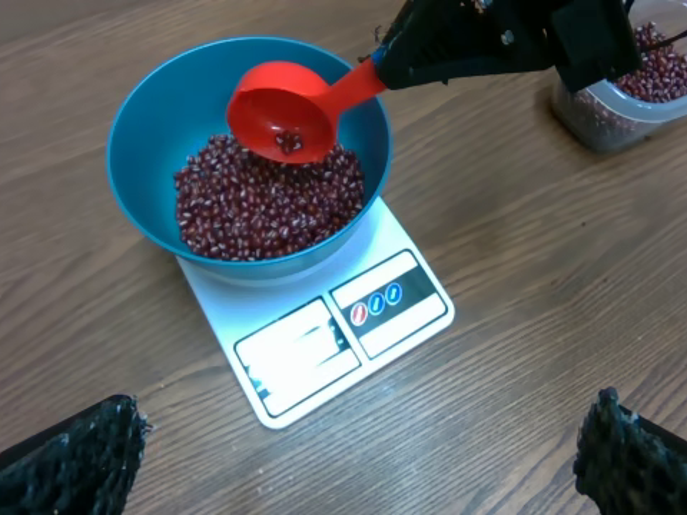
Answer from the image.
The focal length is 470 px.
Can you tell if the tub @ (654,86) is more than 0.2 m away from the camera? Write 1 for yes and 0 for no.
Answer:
1
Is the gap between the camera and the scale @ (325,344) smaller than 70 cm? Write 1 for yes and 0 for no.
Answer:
1
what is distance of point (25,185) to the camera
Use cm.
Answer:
38.6 cm
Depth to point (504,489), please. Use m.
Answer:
0.291 m
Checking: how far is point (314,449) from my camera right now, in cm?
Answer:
30.2 cm
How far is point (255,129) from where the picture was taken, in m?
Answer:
0.282 m
